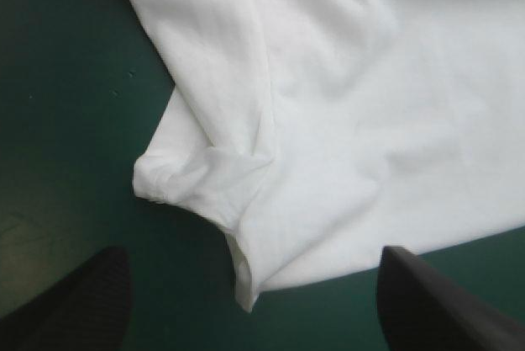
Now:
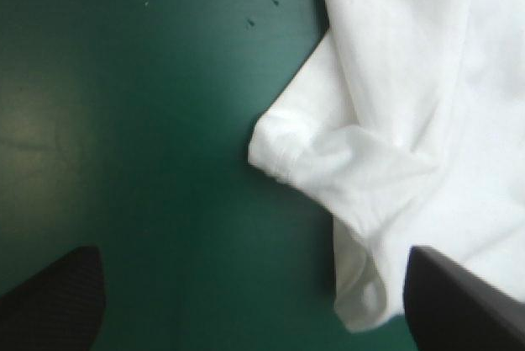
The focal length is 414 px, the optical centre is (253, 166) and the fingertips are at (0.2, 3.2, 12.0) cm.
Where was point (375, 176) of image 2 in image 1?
[225, 178]
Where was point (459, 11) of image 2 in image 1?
[256, 47]
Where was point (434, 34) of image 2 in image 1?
[244, 67]
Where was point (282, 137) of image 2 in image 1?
[156, 169]
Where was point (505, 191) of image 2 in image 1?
[351, 170]
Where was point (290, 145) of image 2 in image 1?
[162, 173]
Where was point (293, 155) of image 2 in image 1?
[163, 180]
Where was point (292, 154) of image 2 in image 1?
[163, 179]
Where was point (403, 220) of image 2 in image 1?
[256, 206]
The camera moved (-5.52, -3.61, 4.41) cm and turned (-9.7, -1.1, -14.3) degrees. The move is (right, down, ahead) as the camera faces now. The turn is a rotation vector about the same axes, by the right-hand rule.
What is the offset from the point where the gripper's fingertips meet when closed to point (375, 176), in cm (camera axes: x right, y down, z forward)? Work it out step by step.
In image 1: (225, 178)
Lens distortion: small
Without the rotation = (225, 178) rotated by (9.7, 1.1, 14.3) degrees = (239, 102)
Parallax in x = 239 - 375 = -136 px
Pixels from centre = 239 - 253 = -14 px
Depth = (focal length * move right - pixels from centre * move ahead) / parallax = (414 * (-5.52) - (-14) * 4.41) / (-136) = (-2285.28 - (-61.74)) / (-136) = -2223.54 / (-136) = 16.3 cm
Right of the camera = (x - centre x) * depth / focal length = (375 - 253) * 16.3 / 414 = 4.8 cm
Down from the camera = (y - centre y) * depth / focal length = (176 - 166) * 16.3 / 414 = 0.4 cm
From the fingertips = (right, down, depth) - fingertips = (4.8, 0.4, 16.3) - (0.2, 3.2, 12.0) = (4.6, -2.8, 4.3) cm
Between the fingers? no
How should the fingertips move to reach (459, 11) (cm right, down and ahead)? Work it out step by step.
In image 1: (256, 47)
Lens distortion: small
Without the rotation = (256, 47) rotated by (9.7, 1.1, 14.3) degrees = (305, -27)
Parallax in x = 305 - 459 = -154 px
Pixels from centre = 305 - 253 = 52 px
Depth = (focal length * move right - pixels from centre * move ahead) / parallax = (414 * (-5.52) - 52 * 4.41) / (-154) = (-2285.28 - 229.32) / (-154) = -2514.6 / (-154) = 16.3 cm
Right of the camera ≈ 8.1 cm
Down from the camera ≈ -6.0 cm
From the fingertips = (right, down, depth) - fingertips = (8.1, -6.0, 16.3) - (0.2, 3.2, 12.0) = (7.9, -9.2, 4.3) cm
Between the fingers? no
